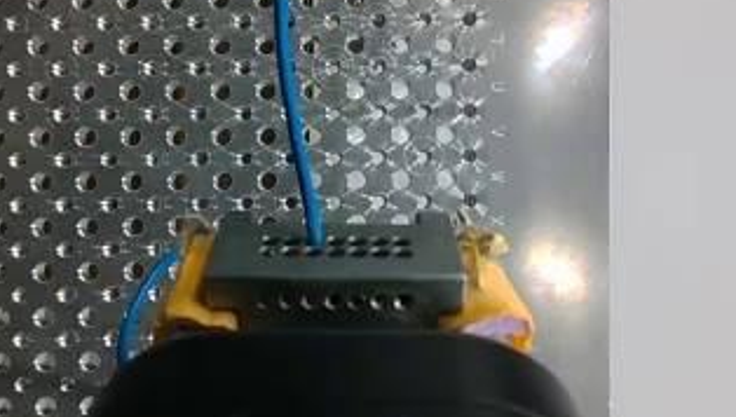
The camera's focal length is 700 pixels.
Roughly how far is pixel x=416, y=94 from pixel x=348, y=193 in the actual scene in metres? approximately 0.054 meters
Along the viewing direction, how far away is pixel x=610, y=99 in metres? approximately 0.325 meters
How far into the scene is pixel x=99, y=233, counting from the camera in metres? approximately 0.310 meters
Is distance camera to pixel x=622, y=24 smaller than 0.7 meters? yes
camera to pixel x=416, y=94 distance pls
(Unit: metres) approximately 0.318 meters
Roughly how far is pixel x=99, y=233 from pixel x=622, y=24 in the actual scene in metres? approximately 0.257 meters
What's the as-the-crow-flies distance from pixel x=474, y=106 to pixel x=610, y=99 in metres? approximately 0.062 meters
